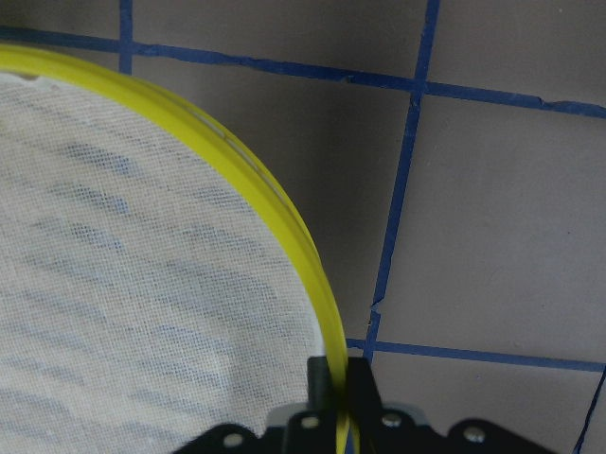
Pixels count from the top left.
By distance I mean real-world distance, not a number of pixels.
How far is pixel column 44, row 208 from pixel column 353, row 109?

255 millimeters

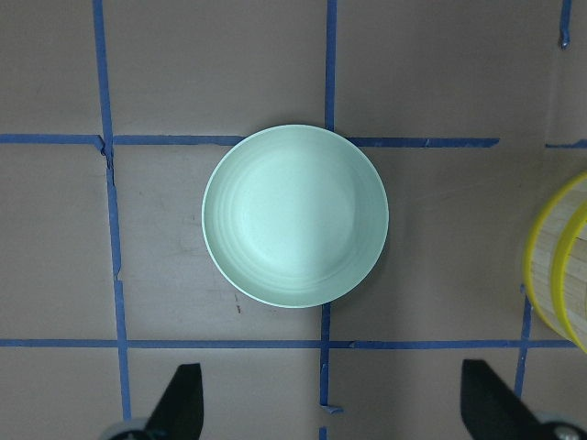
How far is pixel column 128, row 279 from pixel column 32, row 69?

247 millimeters

